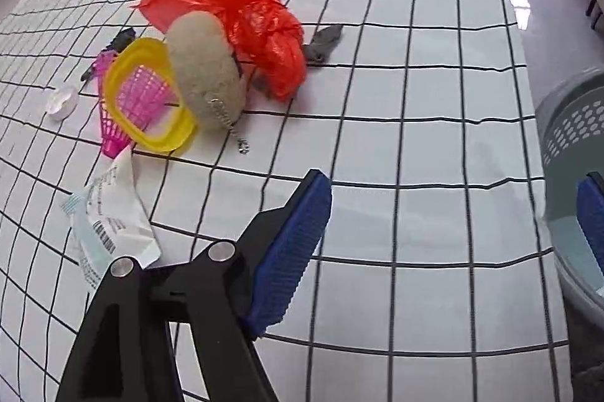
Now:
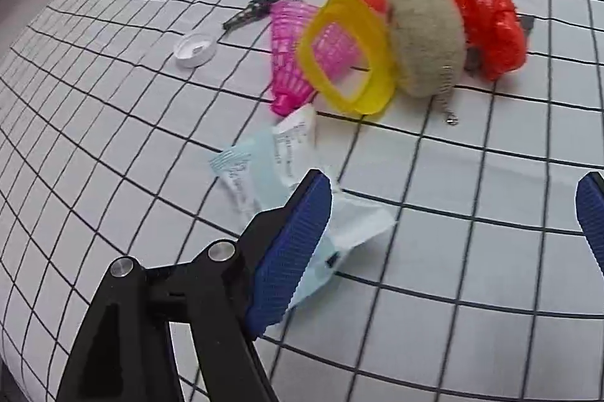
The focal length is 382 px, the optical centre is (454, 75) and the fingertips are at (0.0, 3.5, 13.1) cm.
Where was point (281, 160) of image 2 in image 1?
[93, 202]
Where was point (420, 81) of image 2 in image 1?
[197, 116]
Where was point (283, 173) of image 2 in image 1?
[94, 213]
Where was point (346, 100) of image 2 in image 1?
[150, 140]
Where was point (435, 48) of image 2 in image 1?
[197, 84]
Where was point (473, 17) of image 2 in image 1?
[245, 44]
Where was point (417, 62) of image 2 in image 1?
[189, 99]
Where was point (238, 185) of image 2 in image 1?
[74, 226]
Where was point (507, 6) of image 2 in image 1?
[279, 26]
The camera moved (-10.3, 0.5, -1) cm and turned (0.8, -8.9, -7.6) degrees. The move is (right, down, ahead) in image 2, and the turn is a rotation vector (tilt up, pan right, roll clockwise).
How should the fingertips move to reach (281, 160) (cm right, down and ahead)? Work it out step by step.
Same point in image 1: (93, 202)
Lens distortion: too large to triangulate
Depth ~ 17.6 cm
Right of the camera ~ -8.8 cm
Down from the camera ~ 4.3 cm
Offset = (right, down, depth) - fingertips = (-8.8, 4.3, 17.6) - (0.0, 3.5, 13.1) = (-8.8, 0.8, 4.5) cm
Is that point where the fingertips would close? no
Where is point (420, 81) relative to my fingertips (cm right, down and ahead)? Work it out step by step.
Same point in image 1: (197, 116)
Lens distortion: too large to triangulate
Depth ~ 21.9 cm
Right of the camera = (x - centre x) * depth / focal length = (420 - 454) * 21.9 / 382 = -1.9 cm
Down from the camera = (y - centre y) * depth / focal length = (81 - 75) * 21.9 / 382 = 0.3 cm
Offset = (right, down, depth) - fingertips = (-1.9, 0.3, 21.9) - (0.0, 3.5, 13.1) = (-1.9, -3.2, 8.8) cm
Is that point where the fingertips would close? no
